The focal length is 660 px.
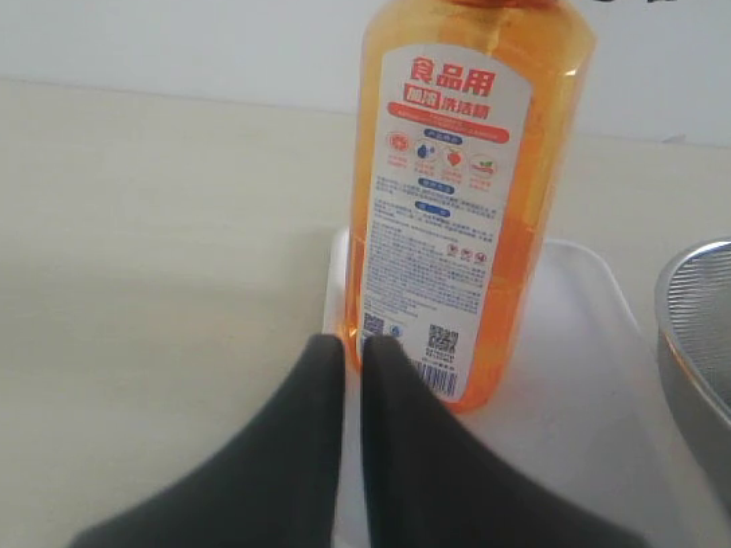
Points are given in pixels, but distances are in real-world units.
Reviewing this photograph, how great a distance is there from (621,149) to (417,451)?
0.627 m

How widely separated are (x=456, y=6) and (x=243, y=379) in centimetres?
21.4

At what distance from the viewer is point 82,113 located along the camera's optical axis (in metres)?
0.572

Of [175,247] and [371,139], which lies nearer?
[371,139]

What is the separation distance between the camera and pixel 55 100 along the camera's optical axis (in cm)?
58.8

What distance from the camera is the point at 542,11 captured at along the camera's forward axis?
24.8 centimetres

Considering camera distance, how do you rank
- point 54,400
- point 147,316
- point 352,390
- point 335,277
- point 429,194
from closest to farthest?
point 352,390 → point 429,194 → point 54,400 → point 147,316 → point 335,277

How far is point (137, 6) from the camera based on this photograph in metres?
0.563

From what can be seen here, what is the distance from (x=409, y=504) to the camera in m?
0.065

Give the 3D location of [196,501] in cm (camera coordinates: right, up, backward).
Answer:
(-1.6, -2.1, -6.5)

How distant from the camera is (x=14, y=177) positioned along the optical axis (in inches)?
18.88

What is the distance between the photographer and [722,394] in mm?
387

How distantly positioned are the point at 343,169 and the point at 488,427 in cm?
27.3

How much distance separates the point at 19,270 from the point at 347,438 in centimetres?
35.3

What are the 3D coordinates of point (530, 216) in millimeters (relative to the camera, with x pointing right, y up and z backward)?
(68, 24, -275)

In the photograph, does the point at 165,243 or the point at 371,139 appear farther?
the point at 165,243

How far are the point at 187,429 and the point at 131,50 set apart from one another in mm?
403

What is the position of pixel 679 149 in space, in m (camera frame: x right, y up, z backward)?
(0.310, 0.123, -0.655)

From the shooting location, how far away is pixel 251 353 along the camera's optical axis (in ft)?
1.208

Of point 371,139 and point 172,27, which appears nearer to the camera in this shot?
point 371,139

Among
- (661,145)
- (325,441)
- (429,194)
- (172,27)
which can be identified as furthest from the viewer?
(661,145)

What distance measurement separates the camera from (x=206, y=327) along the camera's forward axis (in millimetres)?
381

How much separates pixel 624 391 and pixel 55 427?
0.969 ft
